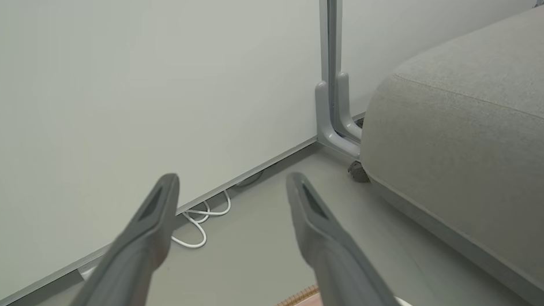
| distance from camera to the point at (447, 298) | 53.5 centimeters |
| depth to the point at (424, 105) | 49.1 centimeters |
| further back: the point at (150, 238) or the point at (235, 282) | the point at (235, 282) |
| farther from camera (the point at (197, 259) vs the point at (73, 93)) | the point at (197, 259) |
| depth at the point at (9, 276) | 52.1 centimeters |
